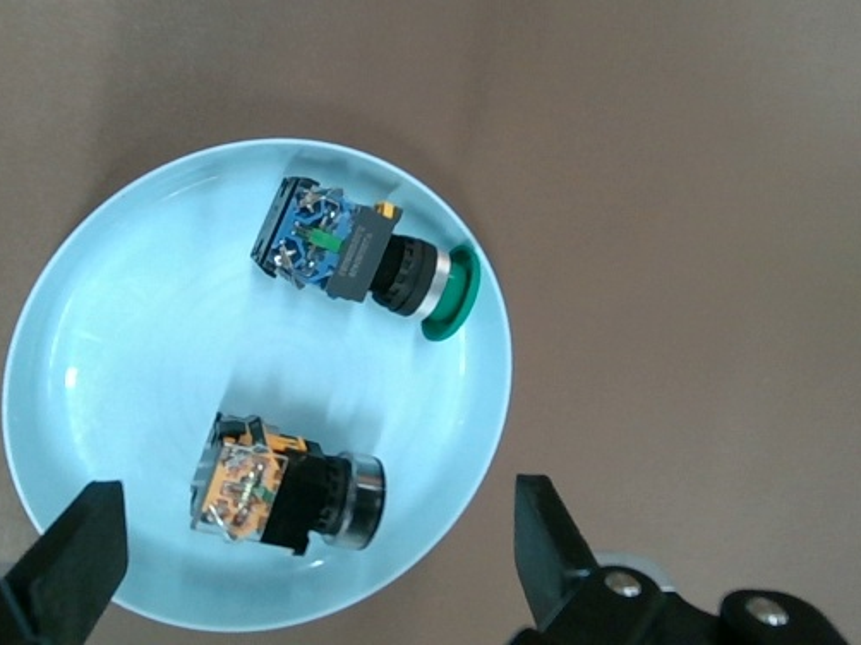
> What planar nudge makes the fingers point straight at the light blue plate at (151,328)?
left by 0.067 meters; up by 0.024 meters
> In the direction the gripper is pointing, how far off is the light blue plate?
0.078 meters
